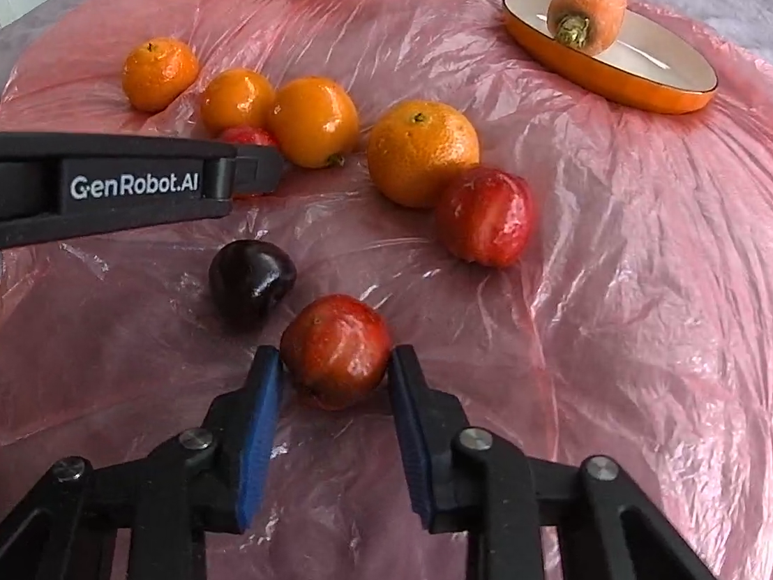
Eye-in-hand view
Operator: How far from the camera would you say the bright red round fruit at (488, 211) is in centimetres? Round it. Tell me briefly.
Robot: It's roughly 13 centimeters from the lens.
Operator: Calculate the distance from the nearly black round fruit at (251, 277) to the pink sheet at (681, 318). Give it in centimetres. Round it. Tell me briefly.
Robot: roughly 15 centimeters
